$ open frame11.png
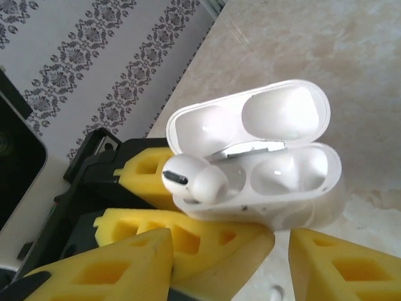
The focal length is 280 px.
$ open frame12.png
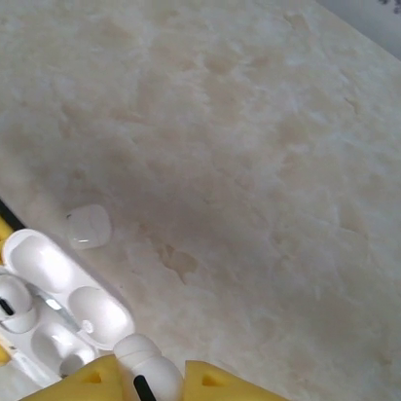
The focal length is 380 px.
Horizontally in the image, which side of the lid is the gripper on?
Right.
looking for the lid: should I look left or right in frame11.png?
Right.
